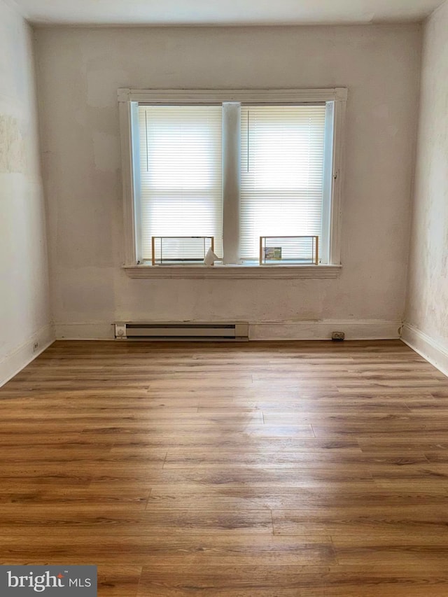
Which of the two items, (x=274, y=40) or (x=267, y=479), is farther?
(x=274, y=40)

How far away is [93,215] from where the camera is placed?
167 inches

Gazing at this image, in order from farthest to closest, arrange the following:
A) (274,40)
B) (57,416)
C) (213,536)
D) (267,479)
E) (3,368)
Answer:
(274,40) > (3,368) > (57,416) > (267,479) > (213,536)

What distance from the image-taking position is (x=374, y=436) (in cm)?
258

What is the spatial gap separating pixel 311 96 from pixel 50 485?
359cm

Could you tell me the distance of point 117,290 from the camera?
4367mm

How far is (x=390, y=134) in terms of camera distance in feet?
13.5

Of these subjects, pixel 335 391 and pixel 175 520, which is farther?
pixel 335 391

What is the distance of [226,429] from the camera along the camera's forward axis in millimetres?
2656

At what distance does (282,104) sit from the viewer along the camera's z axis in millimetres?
4090

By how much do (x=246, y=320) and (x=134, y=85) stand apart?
2.32 m

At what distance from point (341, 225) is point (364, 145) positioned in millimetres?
719

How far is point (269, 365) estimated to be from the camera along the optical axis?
146 inches

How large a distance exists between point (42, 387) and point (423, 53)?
161 inches

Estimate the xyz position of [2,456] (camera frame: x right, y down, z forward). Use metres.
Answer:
(-1.13, 0.81, 2.38)

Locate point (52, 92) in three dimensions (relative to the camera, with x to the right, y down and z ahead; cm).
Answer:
(-150, -180, 407)

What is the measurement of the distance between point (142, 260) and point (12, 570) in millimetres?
3080

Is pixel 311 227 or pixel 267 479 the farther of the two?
pixel 311 227

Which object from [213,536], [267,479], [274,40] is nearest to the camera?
[213,536]

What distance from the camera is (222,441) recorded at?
252cm

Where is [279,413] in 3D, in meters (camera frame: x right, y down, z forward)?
(0.34, 0.70, 2.86)

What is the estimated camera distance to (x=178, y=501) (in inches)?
79.2

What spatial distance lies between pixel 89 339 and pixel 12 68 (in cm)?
234
